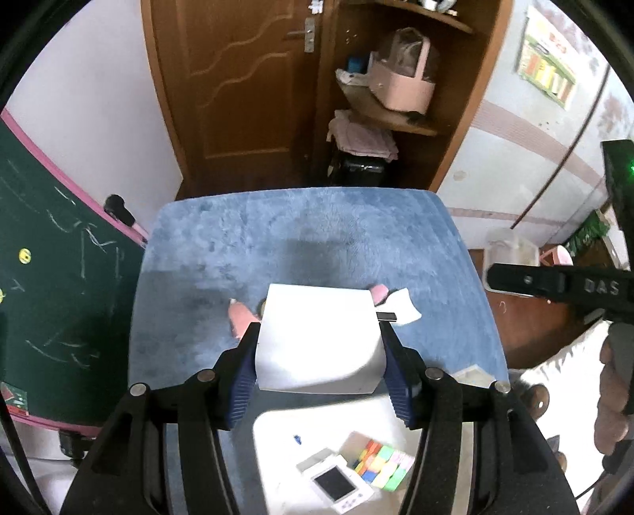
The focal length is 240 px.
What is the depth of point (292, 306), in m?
0.115
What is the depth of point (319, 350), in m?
0.097
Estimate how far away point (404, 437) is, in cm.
26.2
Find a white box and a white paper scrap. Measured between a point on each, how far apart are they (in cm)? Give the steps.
White box: pixel (317, 341), depth ≈ 10.1 cm
White paper scrap: pixel (404, 309), depth ≈ 34.7 cm
Gap in the image plane ≈ 13.6 cm
Depth gap = 34.7 - 10.1 = 24.6 cm
Straight-line distance = √(gap in the image plane² + depth gap²) = √(13.6² + 24.6²) = 28.1 cm
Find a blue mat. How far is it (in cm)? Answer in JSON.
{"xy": [277, 238], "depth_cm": 41.6}
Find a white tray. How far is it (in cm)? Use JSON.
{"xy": [285, 436], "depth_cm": 26.0}
